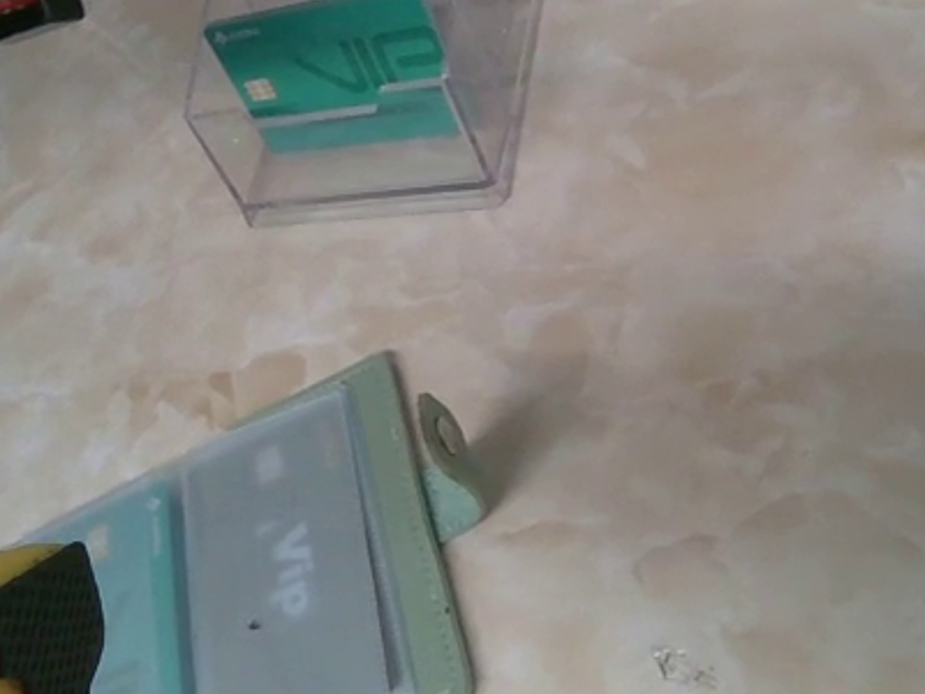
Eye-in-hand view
Which is positioned farther from the gripper's fingertips, the grey card at pixel 285,572 or the card holder at pixel 137,593?
Answer:
the card holder
So in this frame, is the gripper off to the left or the right of the teal card at pixel 350,75?
Answer:
right
After the gripper moves 10 cm in its pointing direction, are the fingertips beyond the point level with the teal card at pixel 350,75? (Y/N)
Answer:
N
To reach the teal card at pixel 350,75, which vertical direction in the picture must the grey card at pixel 285,572 travel?
Answer:
up
